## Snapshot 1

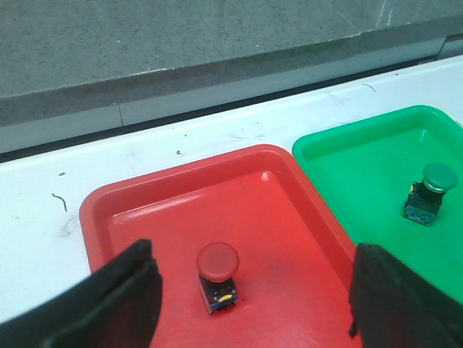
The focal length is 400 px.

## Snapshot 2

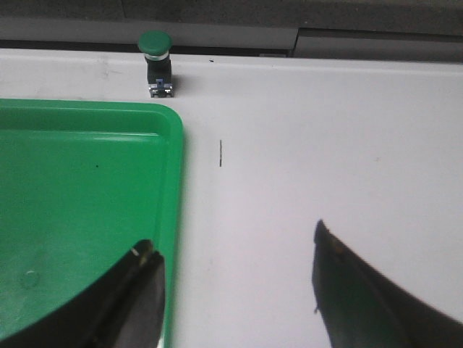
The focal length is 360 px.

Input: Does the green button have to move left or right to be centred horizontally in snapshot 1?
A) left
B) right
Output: A) left
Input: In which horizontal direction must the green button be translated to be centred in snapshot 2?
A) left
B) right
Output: B) right
